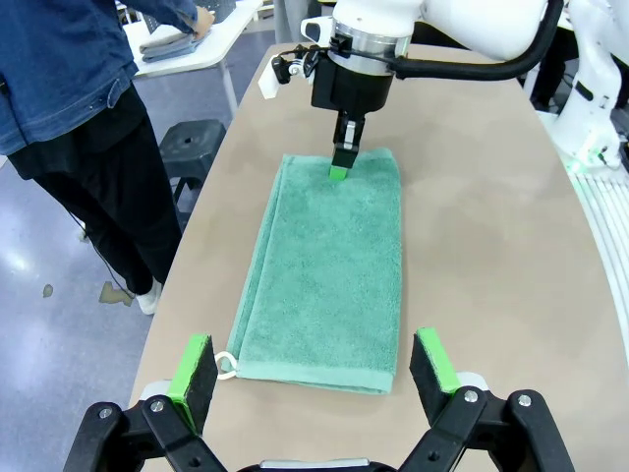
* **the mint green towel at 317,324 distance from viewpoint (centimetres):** 38.2
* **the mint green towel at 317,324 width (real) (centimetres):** 18.0
